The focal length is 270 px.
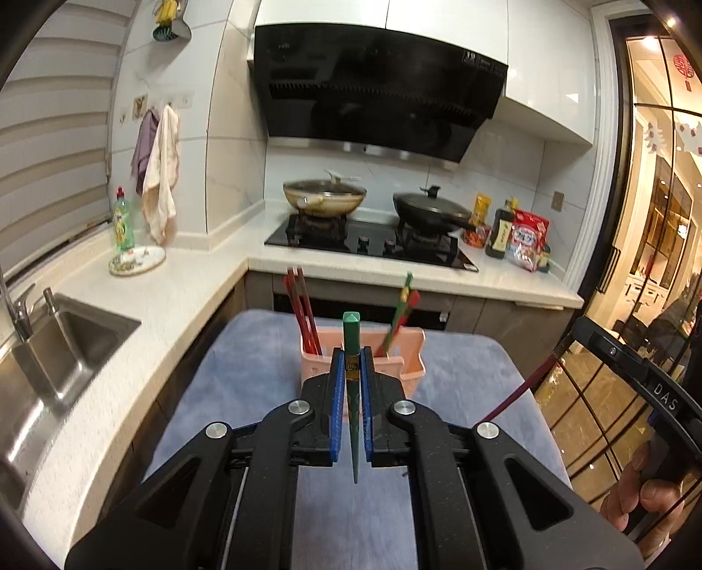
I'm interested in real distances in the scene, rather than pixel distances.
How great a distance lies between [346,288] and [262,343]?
352mm

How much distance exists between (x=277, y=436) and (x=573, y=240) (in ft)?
4.402

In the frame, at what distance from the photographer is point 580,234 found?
33.55 inches

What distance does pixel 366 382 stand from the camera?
98mm

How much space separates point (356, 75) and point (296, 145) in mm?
474

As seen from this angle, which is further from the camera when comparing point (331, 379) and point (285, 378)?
point (285, 378)

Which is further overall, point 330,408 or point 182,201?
point 182,201

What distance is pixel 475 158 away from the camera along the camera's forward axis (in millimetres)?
1139

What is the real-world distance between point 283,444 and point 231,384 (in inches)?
16.82

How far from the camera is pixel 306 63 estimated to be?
68.3 cm

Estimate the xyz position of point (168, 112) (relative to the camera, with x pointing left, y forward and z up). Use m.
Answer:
(0.544, 0.536, 0.512)

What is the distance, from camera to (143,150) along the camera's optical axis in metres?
0.555

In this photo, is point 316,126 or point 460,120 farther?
point 316,126

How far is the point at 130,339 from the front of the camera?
14.95 inches

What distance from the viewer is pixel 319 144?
110.3cm

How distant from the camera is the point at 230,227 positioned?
0.891 meters

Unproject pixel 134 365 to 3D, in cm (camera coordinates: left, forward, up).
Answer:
(36.9, 33.2, -13.7)

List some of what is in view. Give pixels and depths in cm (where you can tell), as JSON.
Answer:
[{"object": "green chopstick", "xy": [351, 333]}, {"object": "pink holder", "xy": [413, 351], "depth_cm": 41.5}]
